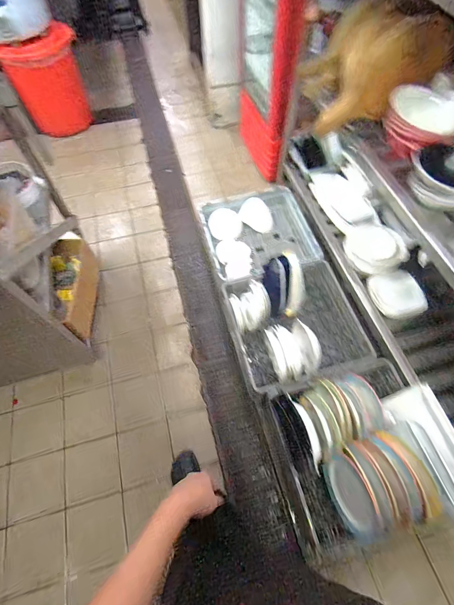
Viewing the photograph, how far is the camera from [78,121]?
2116mm

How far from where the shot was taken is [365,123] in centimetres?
104.9

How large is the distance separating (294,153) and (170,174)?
0.741 meters

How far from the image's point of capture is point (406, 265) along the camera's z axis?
1.244 meters

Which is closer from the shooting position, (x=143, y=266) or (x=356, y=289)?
(x=356, y=289)

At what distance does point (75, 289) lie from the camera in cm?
120.9

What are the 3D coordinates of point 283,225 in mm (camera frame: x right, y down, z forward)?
(283, -391, 1574)

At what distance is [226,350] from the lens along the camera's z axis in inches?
53.78

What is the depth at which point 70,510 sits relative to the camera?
110.0 centimetres

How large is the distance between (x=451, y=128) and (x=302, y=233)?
66.4 cm

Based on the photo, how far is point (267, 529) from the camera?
3.473 ft

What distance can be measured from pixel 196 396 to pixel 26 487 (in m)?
0.680

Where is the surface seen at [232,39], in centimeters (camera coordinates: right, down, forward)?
(3.0, -139.4, 165.2)

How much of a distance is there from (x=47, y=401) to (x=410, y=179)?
1.507 m

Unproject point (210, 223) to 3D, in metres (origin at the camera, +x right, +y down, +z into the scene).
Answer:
(-0.081, -0.385, 1.518)

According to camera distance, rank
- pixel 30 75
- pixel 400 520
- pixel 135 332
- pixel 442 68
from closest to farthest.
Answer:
pixel 400 520 < pixel 442 68 < pixel 135 332 < pixel 30 75

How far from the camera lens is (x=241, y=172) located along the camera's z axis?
1.812 metres

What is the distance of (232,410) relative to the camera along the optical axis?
126.7 cm

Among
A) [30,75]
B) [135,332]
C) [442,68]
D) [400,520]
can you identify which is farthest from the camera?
[30,75]

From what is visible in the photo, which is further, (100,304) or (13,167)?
(100,304)

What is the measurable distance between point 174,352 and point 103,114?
6.078 ft

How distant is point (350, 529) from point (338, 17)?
1648 millimetres
